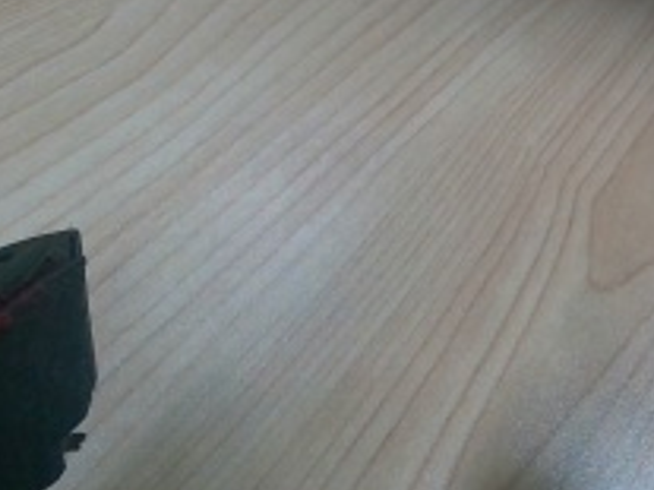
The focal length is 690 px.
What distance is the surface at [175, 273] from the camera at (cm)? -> 12.9cm.
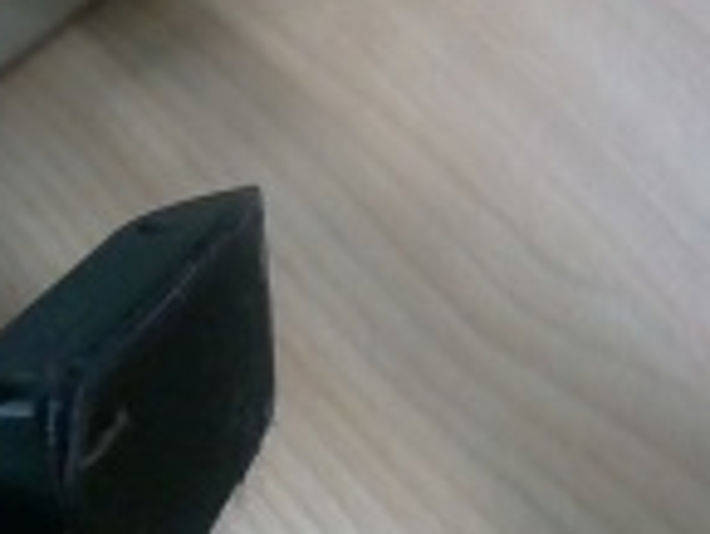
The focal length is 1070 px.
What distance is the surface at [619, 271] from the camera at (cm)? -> 20.2cm.
